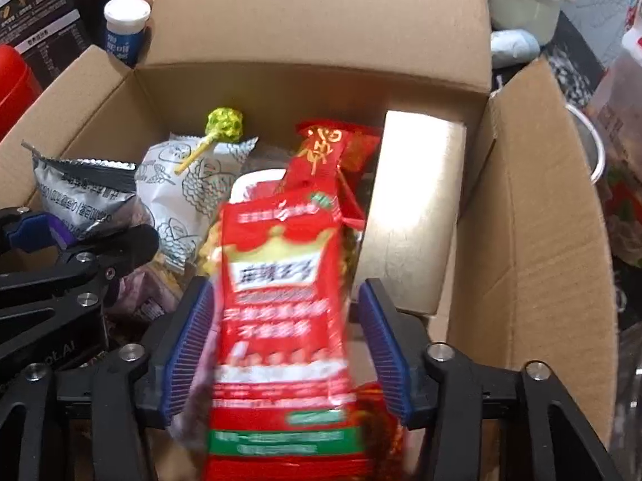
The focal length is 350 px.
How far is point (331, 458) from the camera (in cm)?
8.9
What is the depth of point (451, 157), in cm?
16.0
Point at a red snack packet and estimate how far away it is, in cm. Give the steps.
Location: (335, 150)
Edges: (288, 164), (360, 177)
Size in pixels = √((360 − 288)² + (177 − 164)²) = 73 px
Physical size ≈ 3.8 cm
Distance = focal length × physical size ÷ size in pixels = 350 × 3.8 ÷ 73 = 18.2 cm
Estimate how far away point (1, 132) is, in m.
0.167
